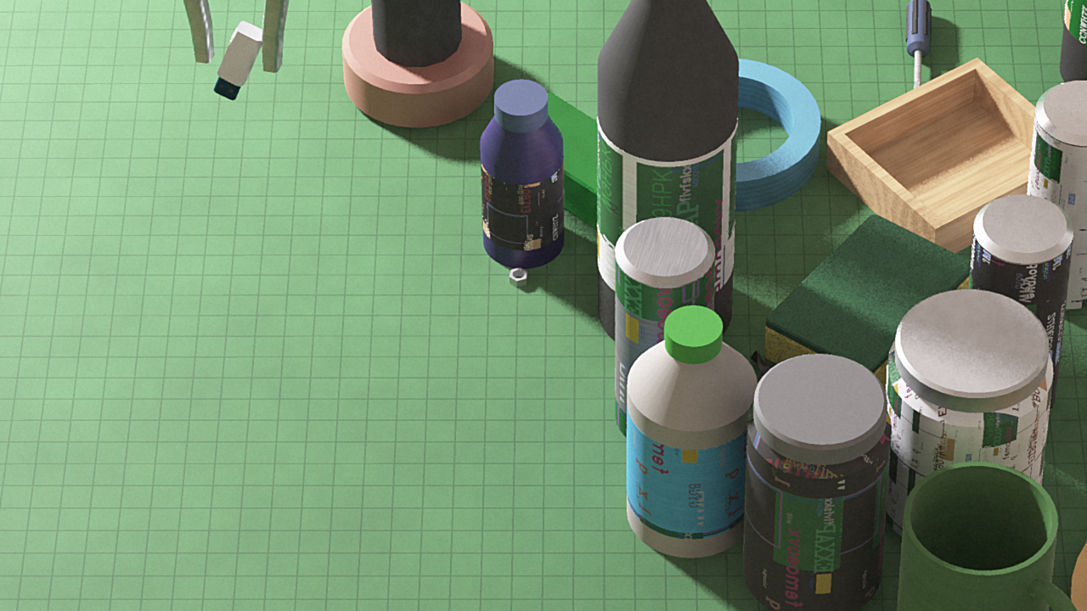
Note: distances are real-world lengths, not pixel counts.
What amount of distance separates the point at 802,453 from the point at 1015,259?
0.182m

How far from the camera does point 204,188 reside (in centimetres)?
249.1

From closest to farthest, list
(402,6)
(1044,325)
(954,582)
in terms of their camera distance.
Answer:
(954,582) < (1044,325) < (402,6)

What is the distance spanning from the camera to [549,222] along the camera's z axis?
95.35 inches

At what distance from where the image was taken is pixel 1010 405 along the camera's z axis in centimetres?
220.1

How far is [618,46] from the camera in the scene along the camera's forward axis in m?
2.263

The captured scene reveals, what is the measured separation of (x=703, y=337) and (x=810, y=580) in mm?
140

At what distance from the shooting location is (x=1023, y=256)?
225.4 centimetres

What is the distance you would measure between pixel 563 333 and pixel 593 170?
0.108 meters

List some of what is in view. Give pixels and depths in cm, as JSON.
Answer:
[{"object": "bottle", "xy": [689, 438], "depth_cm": 221.7}, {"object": "sponge", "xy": [863, 295], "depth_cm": 237.8}]

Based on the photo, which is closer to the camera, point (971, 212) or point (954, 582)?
point (954, 582)

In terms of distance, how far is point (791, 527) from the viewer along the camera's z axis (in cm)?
219.5

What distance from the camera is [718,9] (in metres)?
2.599

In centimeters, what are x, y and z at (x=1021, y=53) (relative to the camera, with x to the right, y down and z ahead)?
(28.7, -15.1, 256.7)

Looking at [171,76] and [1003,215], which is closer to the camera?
[1003,215]

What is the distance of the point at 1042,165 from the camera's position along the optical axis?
7.691 ft

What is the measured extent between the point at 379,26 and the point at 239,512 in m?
0.345

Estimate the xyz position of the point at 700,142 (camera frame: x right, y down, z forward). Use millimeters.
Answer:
(84, -87, 2278)
